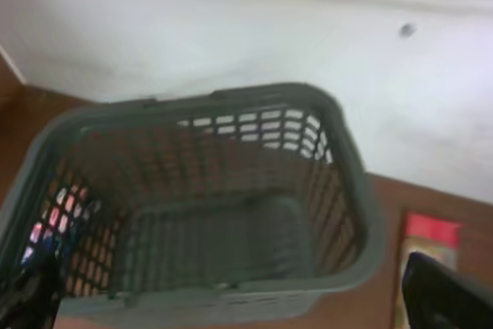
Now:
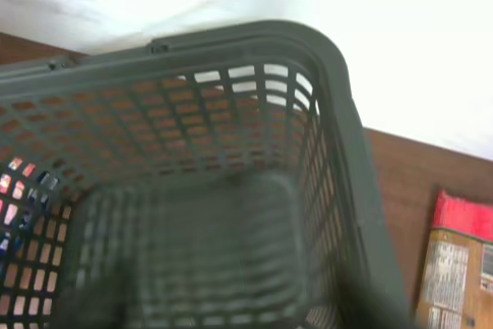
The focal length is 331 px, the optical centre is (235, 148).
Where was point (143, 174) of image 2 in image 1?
[180, 197]
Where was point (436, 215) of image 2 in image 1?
[406, 228]
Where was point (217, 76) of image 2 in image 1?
[253, 117]
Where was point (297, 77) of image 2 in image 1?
[308, 119]
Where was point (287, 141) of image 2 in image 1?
[296, 168]
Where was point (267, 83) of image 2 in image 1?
[287, 123]
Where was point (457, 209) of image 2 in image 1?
[421, 222]
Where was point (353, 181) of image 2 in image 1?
[350, 170]
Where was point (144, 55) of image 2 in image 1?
[208, 101]
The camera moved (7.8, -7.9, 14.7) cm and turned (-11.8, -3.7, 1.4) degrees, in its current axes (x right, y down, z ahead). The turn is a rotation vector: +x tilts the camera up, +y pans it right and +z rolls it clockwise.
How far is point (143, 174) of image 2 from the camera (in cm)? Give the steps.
Same point in image 1: (180, 197)
Lens distortion: small
Without the rotation = (180, 197) rotated by (11.8, 3.7, -1.4) degrees = (203, 129)
Disparity in x = 203 - 143 = 60 px
Pixels from centre = 203 - 235 = -32 px
Depth = (focal length * move right - pixels from centre * move ahead) / disparity = (331 * 7.8 - (-32) * 14.7) / 60 = (2581.8 - (-470.4)) / 60 = 3052.2 / 60 = 50.9 cm
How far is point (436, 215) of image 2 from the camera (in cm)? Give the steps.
Same point in image 1: (406, 228)
Lens distortion: small
Without the rotation = (406, 228) rotated by (11.8, 3.7, -1.4) degrees = (430, 155)
Disparity in y = 155 - 215 = -60 px
Pixels from centre = 155 - 148 = 7 px
Depth = (focal length * move down - pixels from centre * move ahead) / disparity = (331 * (-7.9) - 7 * 14.7) / (-60) = (-2614.9 - 102.9) / (-60) = -2717.8 / (-60) = 45.3 cm
